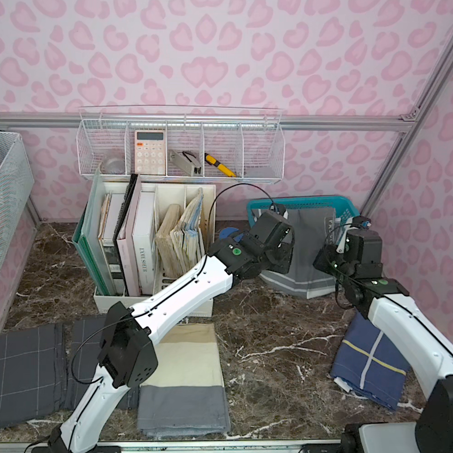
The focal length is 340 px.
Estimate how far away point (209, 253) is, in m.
0.61
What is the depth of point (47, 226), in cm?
122.9
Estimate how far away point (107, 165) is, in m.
0.96
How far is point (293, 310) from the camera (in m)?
1.00
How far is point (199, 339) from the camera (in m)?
0.93
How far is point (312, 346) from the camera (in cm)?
92.5
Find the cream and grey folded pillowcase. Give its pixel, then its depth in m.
(186, 397), 0.830 m
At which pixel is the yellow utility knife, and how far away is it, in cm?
(222, 168), 99.6 cm
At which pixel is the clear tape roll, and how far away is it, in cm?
(116, 167), 100.0 cm
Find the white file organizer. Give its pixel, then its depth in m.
(154, 231), 0.933 m
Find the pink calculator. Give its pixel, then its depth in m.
(150, 157), 0.966 m
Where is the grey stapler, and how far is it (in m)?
(184, 159), 1.009 m
